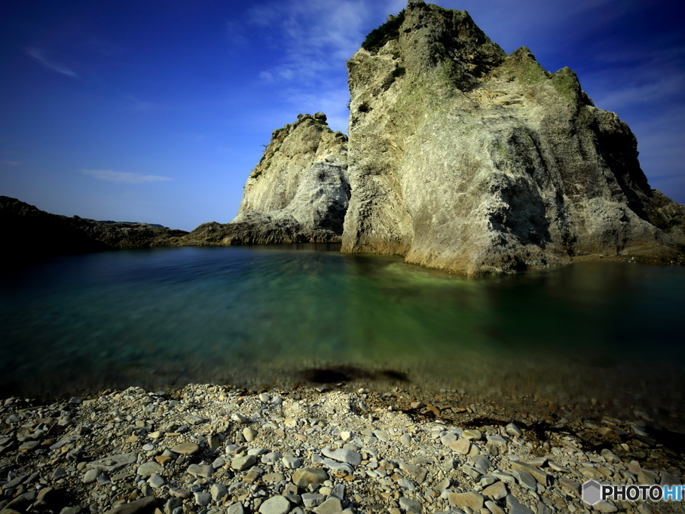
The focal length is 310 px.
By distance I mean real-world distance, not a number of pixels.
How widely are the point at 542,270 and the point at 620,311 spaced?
3.93 meters

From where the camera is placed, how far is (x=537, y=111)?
548 inches

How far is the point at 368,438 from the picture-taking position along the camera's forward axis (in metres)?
2.76

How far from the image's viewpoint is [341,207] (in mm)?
28372

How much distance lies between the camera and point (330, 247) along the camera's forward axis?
22169mm

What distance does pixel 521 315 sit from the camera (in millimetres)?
6199

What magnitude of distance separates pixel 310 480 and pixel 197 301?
672cm

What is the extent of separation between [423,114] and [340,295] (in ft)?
31.6

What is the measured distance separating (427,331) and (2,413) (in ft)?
17.9

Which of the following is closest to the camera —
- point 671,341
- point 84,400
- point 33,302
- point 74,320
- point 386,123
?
point 84,400

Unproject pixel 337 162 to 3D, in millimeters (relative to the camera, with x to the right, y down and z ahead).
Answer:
(-524, -8846, 29235)

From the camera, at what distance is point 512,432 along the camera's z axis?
289cm

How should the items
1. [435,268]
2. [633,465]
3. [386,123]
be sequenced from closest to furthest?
[633,465], [435,268], [386,123]

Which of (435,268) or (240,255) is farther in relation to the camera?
(240,255)

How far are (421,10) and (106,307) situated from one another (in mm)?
17629

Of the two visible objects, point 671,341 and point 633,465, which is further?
point 671,341

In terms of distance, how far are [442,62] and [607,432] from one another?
49.8 ft

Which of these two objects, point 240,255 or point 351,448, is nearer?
point 351,448

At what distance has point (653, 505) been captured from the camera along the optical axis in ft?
7.37

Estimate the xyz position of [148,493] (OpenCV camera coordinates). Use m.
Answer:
(-1.30, 1.57, 2.01)

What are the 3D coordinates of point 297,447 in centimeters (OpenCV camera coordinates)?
(-39, 161, 261)

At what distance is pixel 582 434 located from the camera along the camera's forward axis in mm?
2916

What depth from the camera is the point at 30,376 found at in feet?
13.0
